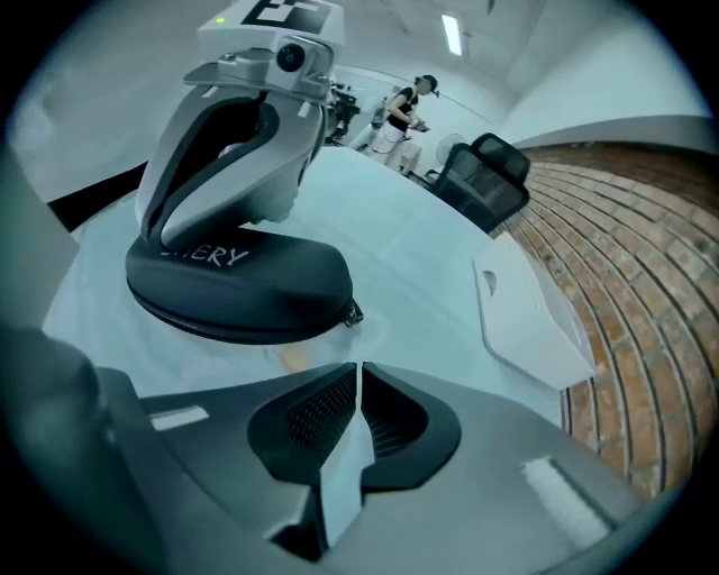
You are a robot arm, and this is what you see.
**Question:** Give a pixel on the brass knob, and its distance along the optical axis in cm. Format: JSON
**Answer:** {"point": null, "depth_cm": null}

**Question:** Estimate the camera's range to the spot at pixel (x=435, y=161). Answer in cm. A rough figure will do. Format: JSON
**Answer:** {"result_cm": 277}

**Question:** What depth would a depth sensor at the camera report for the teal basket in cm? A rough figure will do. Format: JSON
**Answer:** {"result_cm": null}

